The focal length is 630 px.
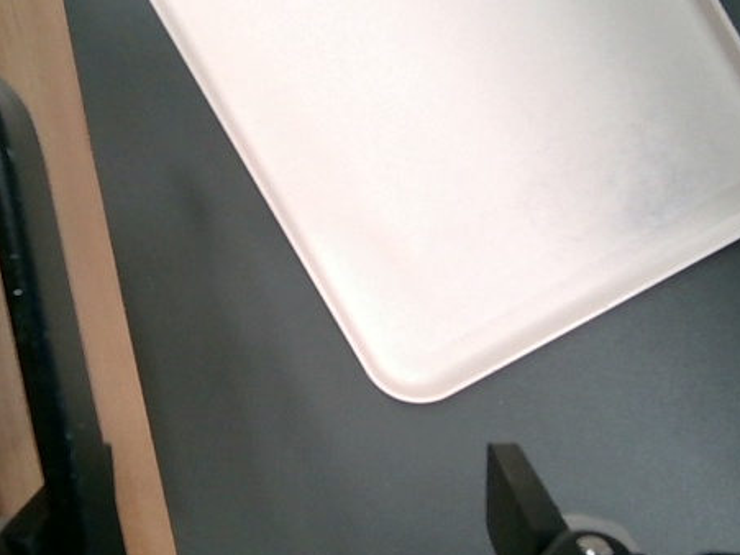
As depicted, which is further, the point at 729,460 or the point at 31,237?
the point at 729,460

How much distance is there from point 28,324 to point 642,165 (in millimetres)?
337

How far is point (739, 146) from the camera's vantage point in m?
0.357

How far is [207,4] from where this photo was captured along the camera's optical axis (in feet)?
1.175

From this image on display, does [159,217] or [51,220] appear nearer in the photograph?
[51,220]

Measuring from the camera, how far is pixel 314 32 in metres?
0.358

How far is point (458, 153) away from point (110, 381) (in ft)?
0.774

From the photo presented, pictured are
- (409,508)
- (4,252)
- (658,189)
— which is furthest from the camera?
(409,508)

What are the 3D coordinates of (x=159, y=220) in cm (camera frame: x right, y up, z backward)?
(-12.8, 3.5, -37.8)

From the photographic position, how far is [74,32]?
36.3cm

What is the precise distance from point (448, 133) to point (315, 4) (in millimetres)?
108

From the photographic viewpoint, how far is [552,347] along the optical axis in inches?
14.85

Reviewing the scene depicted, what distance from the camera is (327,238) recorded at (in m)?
0.374

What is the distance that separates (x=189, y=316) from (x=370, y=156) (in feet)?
0.481

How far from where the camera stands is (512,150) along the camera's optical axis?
0.362 meters

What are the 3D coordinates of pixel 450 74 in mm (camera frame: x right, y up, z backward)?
(46, 116, -358)

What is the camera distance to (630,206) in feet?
1.194

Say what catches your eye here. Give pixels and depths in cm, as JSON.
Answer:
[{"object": "beige tray", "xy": [442, 87], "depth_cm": 35.9}, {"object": "handle", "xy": [23, 270], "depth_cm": 11.0}]
